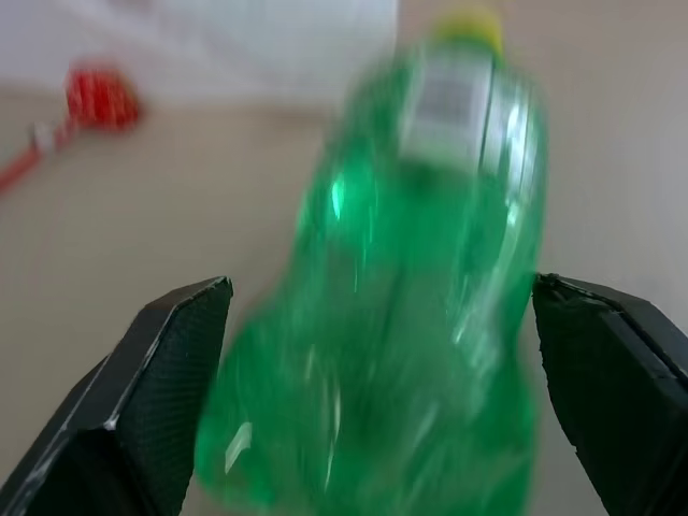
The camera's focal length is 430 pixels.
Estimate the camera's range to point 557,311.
8.8 cm.
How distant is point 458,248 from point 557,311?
2.4 cm.
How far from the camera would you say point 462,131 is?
9.9 cm.
